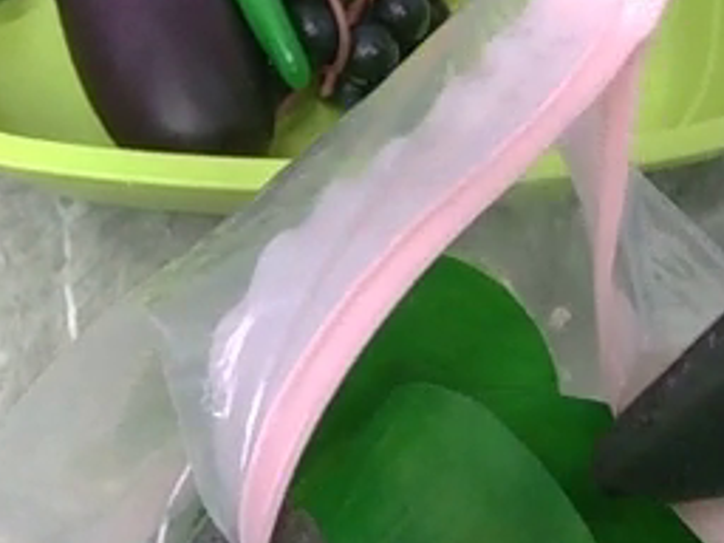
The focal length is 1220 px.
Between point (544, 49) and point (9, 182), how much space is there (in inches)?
10.33

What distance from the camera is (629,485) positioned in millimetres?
183

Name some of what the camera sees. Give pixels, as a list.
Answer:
- zipper (442, 222)

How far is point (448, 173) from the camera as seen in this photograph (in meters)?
0.14

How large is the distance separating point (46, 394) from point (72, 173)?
89 mm

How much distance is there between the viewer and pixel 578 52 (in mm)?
150

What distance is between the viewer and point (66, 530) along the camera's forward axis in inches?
13.76

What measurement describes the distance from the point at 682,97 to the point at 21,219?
212 mm

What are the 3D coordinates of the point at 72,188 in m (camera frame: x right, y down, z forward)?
(-0.075, -0.021, 0.315)

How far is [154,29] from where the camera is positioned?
1.128 feet

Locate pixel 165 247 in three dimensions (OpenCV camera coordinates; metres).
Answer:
(-0.061, -0.007, 0.378)

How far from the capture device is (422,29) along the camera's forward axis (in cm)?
37.7

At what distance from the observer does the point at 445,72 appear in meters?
0.16

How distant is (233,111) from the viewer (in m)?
0.34
